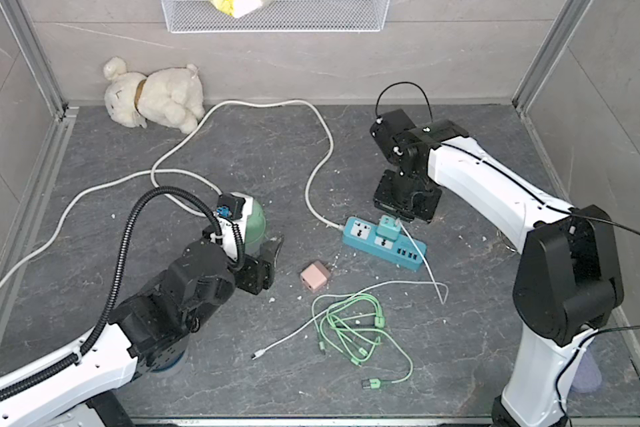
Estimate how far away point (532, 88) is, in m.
1.213
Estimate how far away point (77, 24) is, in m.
1.098
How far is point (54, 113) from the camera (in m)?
1.263
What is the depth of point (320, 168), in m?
1.100
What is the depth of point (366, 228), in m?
0.977
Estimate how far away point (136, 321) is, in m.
0.574
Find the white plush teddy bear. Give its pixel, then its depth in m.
(166, 97), 1.123 m
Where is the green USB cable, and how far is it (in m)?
(348, 327), 0.822 m
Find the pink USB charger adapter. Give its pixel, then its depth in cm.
(313, 276), 92.0 cm
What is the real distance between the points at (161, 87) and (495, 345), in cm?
85.2
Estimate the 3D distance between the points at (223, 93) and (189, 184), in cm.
28.6
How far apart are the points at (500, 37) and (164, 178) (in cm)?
83.1
